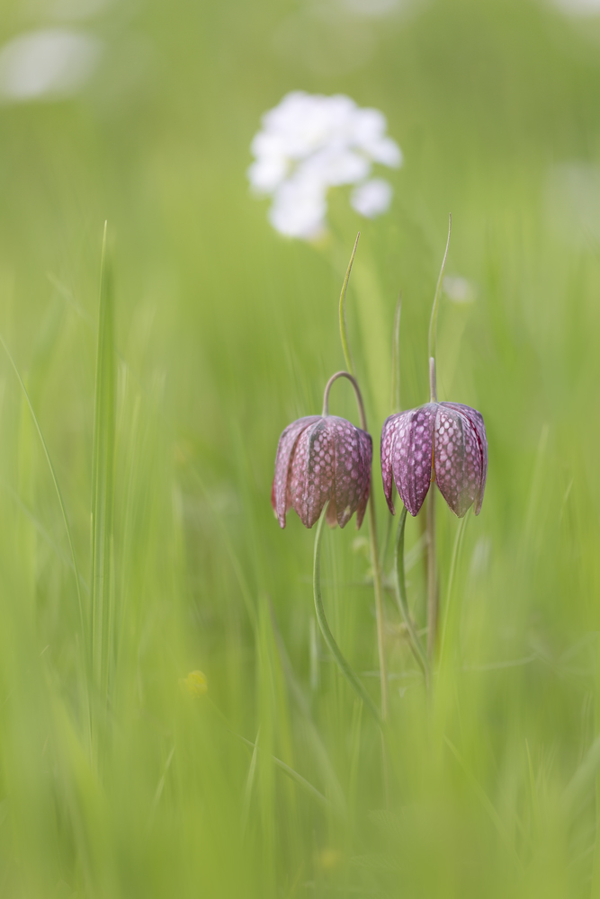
> Determine whether the pink flower bell at (435,456) is narrower than 7 centimeters.
A. Yes
B. No
A
